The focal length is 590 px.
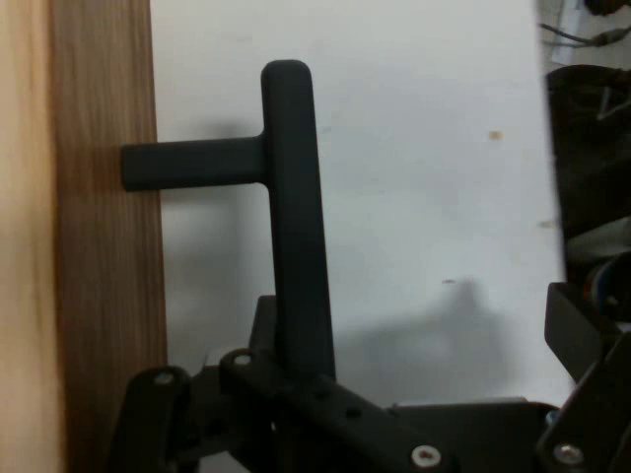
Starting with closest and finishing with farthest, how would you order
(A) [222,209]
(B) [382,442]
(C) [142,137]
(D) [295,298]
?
(B) [382,442], (D) [295,298], (C) [142,137], (A) [222,209]

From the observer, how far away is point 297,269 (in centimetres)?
14.8

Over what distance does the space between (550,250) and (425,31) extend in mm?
98

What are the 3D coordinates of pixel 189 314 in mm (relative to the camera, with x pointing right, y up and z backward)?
(-45, -28, -214)

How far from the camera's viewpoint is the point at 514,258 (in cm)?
22.6

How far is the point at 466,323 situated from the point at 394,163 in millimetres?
66

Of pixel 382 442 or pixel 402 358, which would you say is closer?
pixel 382 442

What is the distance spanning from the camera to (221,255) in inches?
8.55

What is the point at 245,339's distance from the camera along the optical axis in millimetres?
214

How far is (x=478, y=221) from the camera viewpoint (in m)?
0.227

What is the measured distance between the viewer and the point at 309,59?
0.755 feet

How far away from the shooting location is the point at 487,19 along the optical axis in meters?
0.238

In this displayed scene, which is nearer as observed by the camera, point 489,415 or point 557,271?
point 489,415

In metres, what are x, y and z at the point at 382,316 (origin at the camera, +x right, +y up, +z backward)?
(0.024, -0.030, -0.218)

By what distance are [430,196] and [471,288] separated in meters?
0.038

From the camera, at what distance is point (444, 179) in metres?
0.228

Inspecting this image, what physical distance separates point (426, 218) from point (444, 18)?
8.0 cm

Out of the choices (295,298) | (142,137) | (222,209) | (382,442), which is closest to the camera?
(382,442)

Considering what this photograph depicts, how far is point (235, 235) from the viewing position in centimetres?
21.8

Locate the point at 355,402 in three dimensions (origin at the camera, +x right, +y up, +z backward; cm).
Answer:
(0.7, -3.1, -11.1)

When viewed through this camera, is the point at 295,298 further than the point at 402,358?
No

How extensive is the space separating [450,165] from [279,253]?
10.5 centimetres
